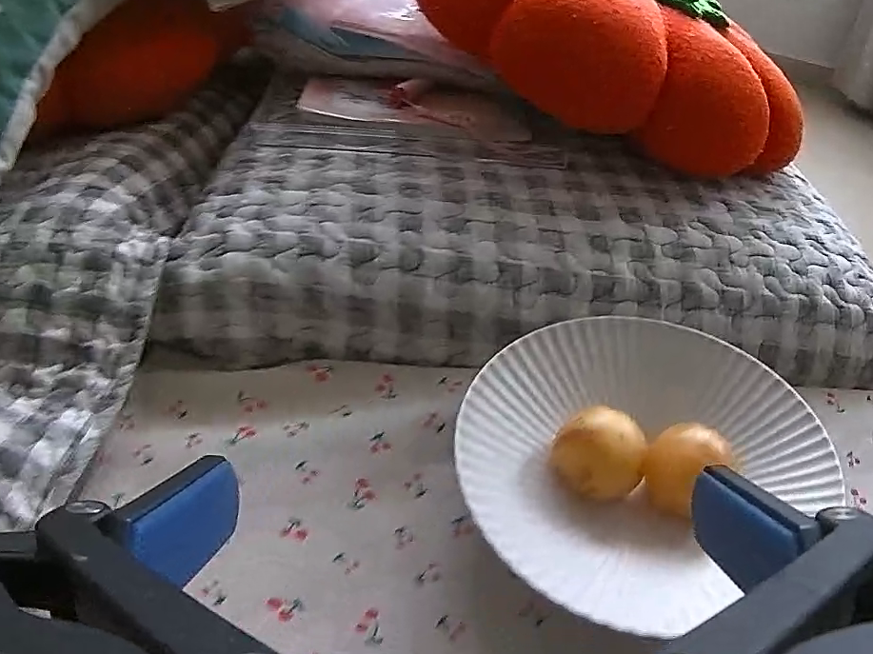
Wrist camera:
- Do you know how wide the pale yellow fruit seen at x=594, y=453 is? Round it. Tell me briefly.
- The breadth of the pale yellow fruit seen at x=594, y=453 is about 5 centimeters.
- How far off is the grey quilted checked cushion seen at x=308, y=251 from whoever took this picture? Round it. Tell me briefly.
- The camera is separated from the grey quilted checked cushion seen at x=308, y=251 by 42 centimeters.
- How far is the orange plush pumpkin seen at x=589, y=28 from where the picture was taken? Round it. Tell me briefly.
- From the lens, the orange plush pumpkin seen at x=589, y=28 is about 45 centimeters away.
